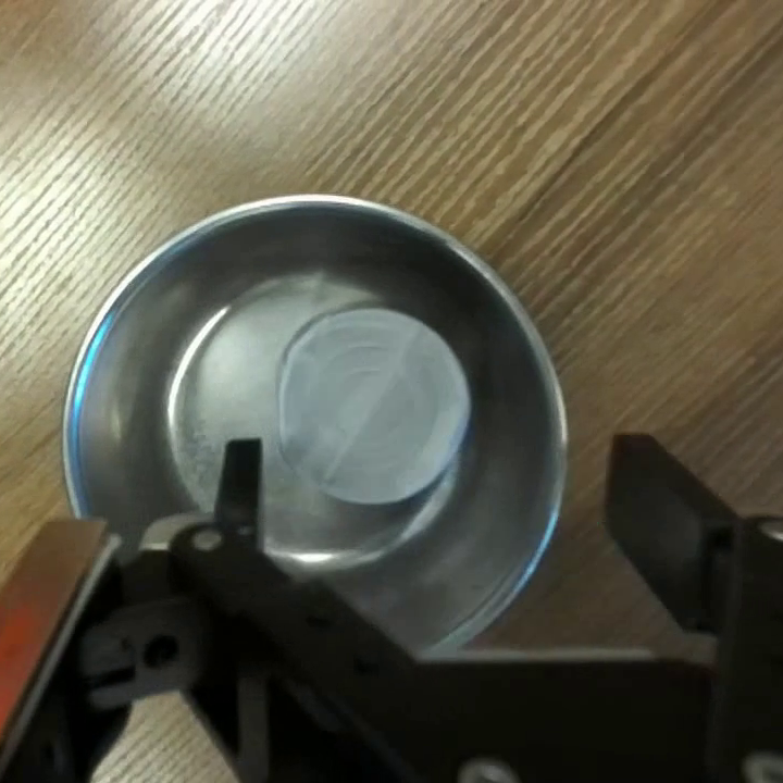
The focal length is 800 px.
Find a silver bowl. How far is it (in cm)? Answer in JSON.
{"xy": [127, 434], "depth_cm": 21.7}
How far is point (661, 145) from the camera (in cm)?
22.1
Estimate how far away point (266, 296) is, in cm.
22.9
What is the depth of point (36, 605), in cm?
10.1
